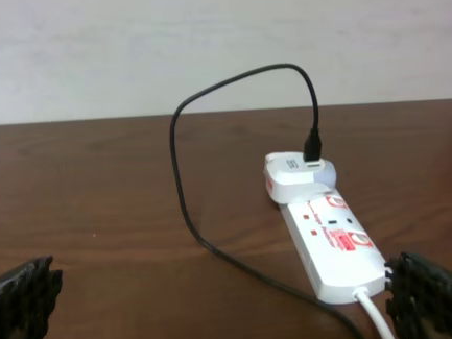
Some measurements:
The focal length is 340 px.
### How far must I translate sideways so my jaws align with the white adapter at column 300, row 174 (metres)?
Close to 0.083 m to the right.

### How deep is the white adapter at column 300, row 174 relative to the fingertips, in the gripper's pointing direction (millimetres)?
About 232 mm, forward only.

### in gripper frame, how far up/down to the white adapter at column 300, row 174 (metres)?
Shift 0.079 m down.

